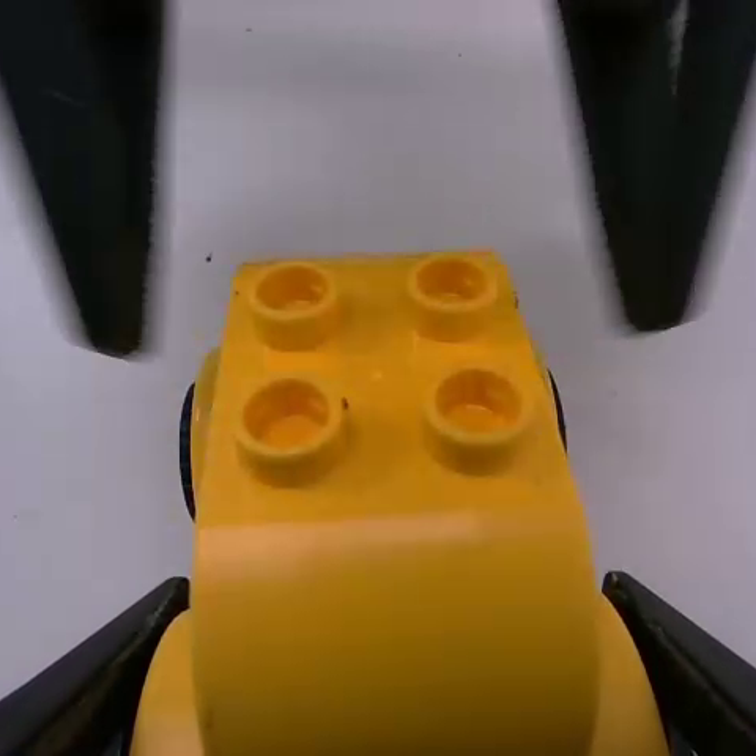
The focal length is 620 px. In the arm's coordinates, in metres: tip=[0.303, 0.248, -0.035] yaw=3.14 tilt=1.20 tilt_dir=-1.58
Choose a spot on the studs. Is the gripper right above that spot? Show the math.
Studs: pixel (292, 416)
Where the gripper would land: (400, 611)
Gap right in the picture ≈ -0.011 m
Gap up in the picture ≈ -0.001 m
Picture right, in the arm's axes = (cos(yaw), sin(yaw)) = (cos(3.14), sin(3.14)) = (-1.000, 0.002)
Picture up, in the arm's axes = (-sin(yaw), cos(yaw)) = (-0.002, -1.000)
Move = gap right × picture right + gap up × picture up = -0.011 × (-1.000, 0.002) + (-0.001) × (-0.002, -1.000) = (0.011, 0.001) m
Target = tip + move = (0.303, 0.248) + (0.011, 0.001) = (0.314, 0.249) m
Distance to move = √(0.011² + 0.001²) = 0.011 m
Lined up (within 0.02 m)? 0.011 < 0.02, so yes
